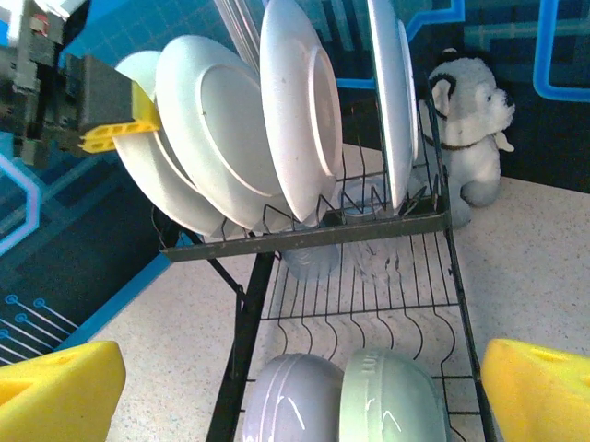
straight-line distance the spot at pixel (379, 332) to the spot at pixel (36, 373) (cm):
42
the spot at pixel (276, 157) depth (cm):
25
the spot at pixel (222, 226) vs the spot at pixel (379, 332) farther:
spot at pixel (379, 332)
the spot at pixel (279, 170) depth from viewpoint (cm):
25
